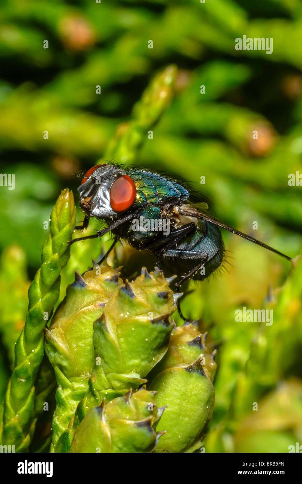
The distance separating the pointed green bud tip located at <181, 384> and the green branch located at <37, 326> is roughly 0.3 inches.
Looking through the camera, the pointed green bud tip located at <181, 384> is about 1.2 inches away.
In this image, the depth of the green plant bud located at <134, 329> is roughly 1.1 inches.
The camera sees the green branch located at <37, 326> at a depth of 1.3 inches.
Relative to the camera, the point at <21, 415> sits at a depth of 1.3 inches.
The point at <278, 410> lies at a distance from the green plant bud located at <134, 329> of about 0.5 inches.
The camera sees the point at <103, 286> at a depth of 1.2 inches.
